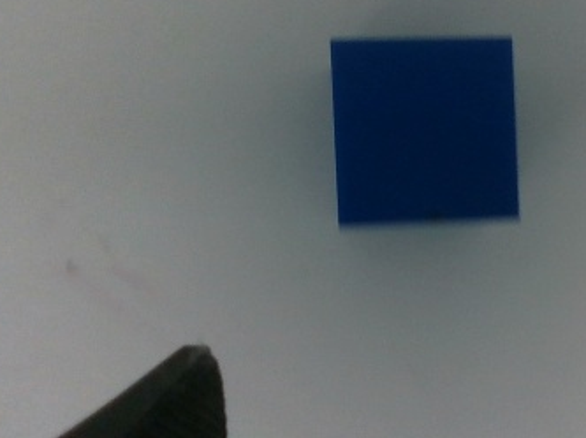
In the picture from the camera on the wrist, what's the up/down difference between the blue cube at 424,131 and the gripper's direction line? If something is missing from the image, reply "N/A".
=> Move 12 millimeters up.
